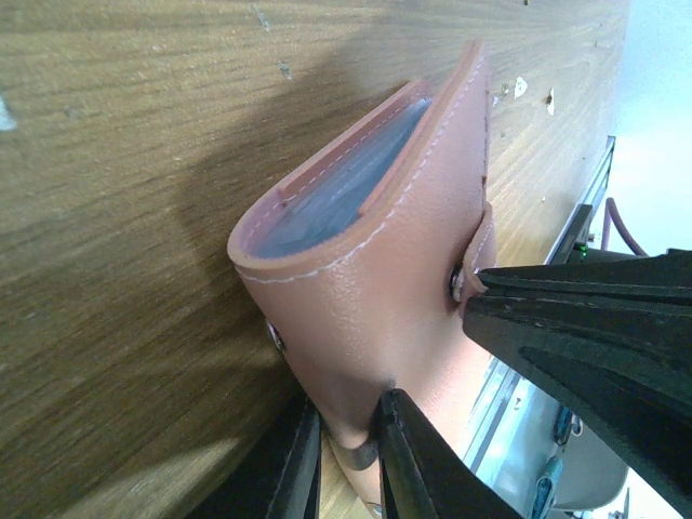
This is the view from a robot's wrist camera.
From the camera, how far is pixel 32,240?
2 inches
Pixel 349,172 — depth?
3 inches
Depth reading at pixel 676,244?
23 inches
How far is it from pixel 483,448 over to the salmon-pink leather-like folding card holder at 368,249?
9 inches
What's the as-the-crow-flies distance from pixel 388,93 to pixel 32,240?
3 inches
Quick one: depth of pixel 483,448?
10 inches
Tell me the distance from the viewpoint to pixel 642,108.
20 inches
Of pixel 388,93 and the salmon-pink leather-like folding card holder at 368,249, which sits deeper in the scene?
Pixel 388,93
